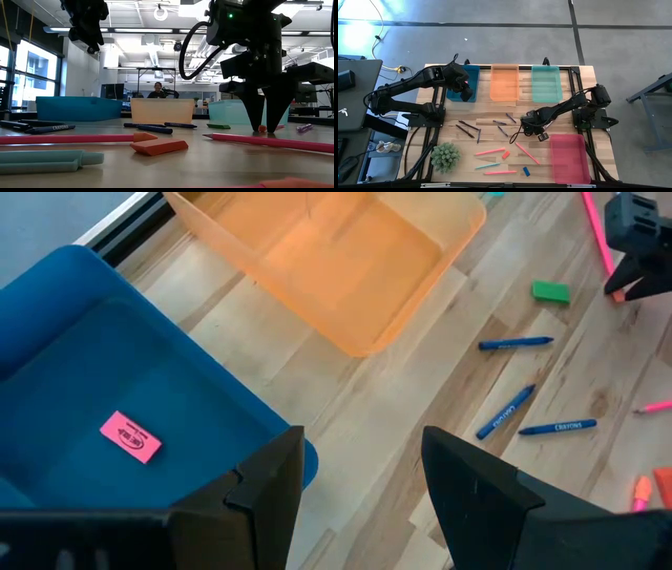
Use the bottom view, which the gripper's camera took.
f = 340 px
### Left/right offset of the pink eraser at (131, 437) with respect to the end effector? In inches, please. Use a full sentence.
With respect to the gripper tips, the lateral displacement of the pink eraser at (131, 437) is 7.2 inches to the left.

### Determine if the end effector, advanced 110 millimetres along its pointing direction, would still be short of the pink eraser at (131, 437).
Yep.

